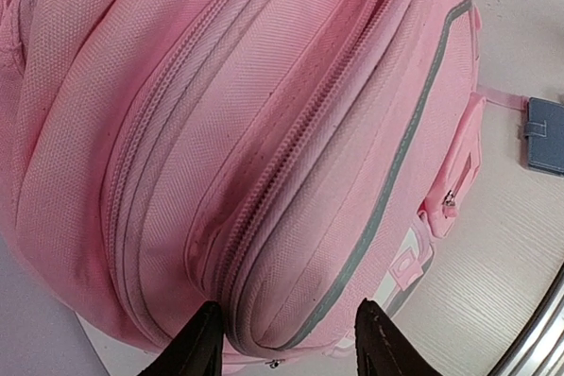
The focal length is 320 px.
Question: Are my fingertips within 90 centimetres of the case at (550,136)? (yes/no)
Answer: Yes.

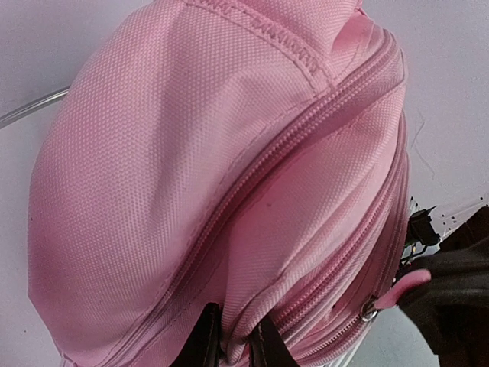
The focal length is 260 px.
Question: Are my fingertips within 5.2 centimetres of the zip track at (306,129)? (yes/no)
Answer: No.

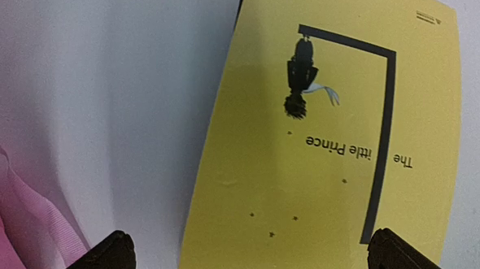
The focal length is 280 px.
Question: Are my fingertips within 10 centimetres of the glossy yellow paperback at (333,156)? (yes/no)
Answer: Yes.

